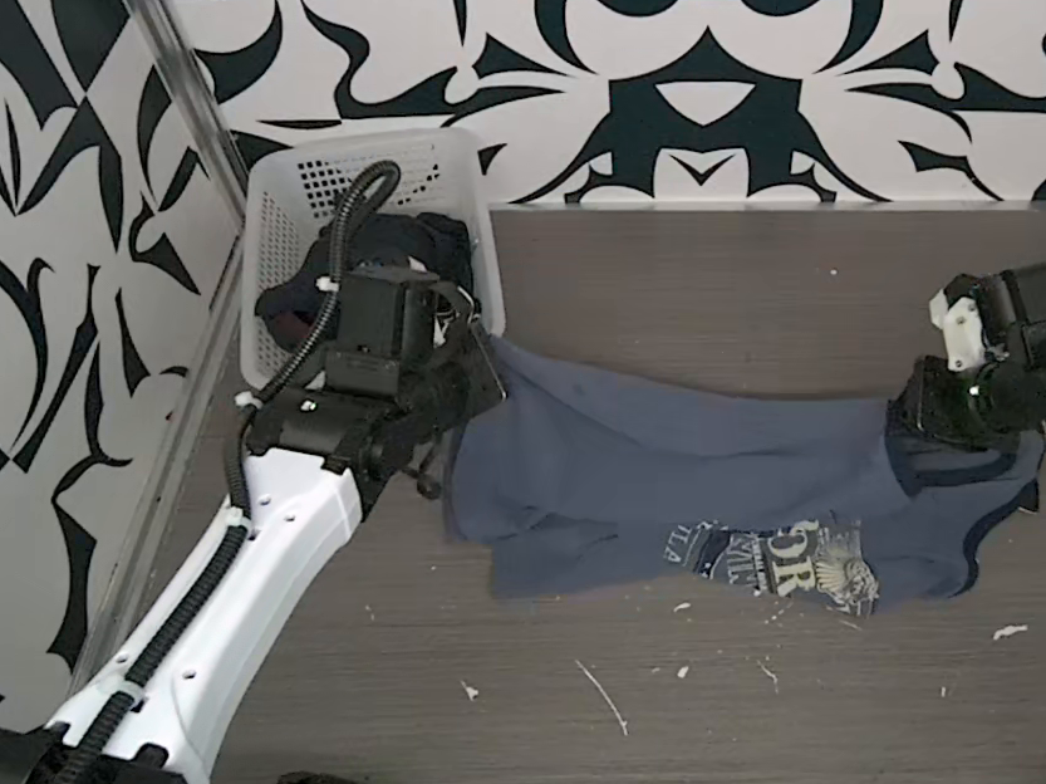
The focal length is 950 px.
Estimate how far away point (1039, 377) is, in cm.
63.7
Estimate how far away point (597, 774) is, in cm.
80.8
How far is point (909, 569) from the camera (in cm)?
90.2
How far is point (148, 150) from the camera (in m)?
1.06
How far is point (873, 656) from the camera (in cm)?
86.8
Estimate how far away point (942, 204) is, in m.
1.27
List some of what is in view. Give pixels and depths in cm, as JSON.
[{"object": "white plastic laundry basket", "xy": [291, 195], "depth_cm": 117.0}, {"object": "dark navy tank top", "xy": [437, 246], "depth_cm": 106.5}]
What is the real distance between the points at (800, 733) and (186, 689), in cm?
56.0
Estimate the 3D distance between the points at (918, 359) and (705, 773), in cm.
39.7
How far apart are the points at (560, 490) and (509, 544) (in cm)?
9.1
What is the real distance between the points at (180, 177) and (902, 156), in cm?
88.4
